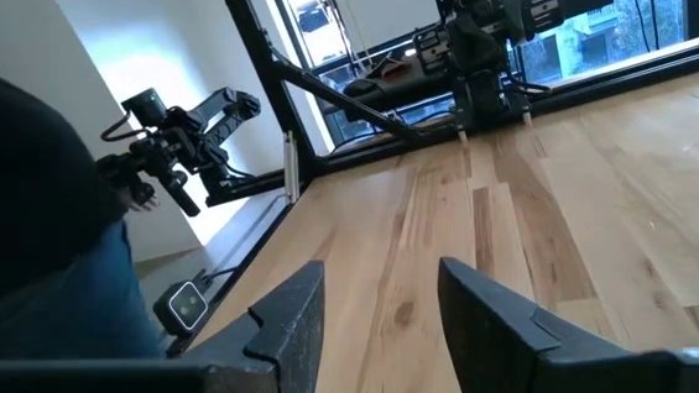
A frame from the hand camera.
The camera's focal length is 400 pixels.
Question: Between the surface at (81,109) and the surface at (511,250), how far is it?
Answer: 2.87 m

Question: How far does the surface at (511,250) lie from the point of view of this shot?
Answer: 0.39 m

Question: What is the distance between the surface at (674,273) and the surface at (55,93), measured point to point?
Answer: 3.10 m

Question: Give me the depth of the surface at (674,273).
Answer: 0.30 m

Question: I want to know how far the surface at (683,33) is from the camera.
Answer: 2.22 m

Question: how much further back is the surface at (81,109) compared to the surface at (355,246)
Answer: 1.99 m

